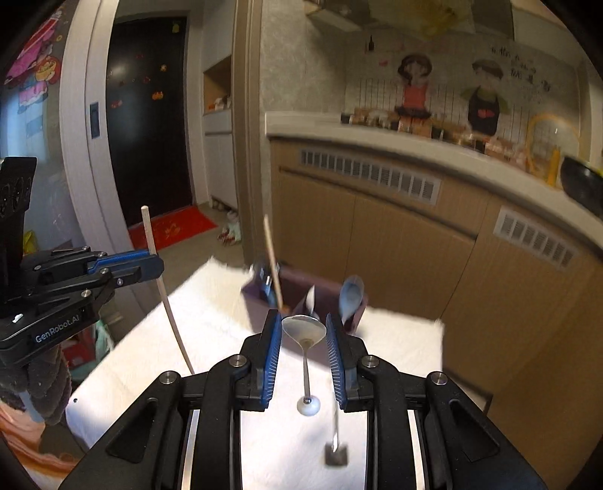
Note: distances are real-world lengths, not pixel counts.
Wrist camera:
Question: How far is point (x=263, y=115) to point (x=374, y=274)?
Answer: 0.853 m

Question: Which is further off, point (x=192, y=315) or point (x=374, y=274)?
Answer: point (x=374, y=274)

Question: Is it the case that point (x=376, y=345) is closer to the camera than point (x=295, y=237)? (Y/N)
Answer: Y

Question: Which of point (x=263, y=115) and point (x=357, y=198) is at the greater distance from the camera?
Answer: point (x=263, y=115)

